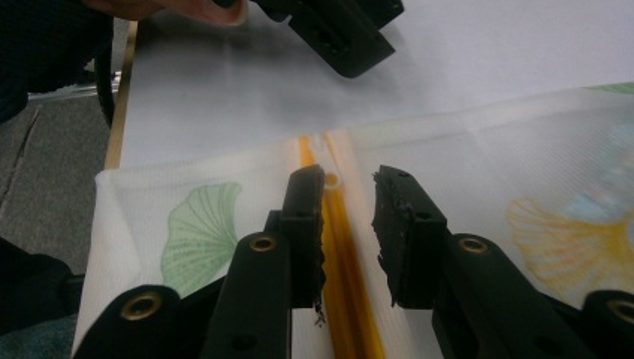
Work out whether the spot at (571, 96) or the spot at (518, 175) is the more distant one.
spot at (571, 96)
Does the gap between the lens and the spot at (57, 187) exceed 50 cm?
yes
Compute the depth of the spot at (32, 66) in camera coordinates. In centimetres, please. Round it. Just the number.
15
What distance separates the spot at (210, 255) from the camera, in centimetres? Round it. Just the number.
12
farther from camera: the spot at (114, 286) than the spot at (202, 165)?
no
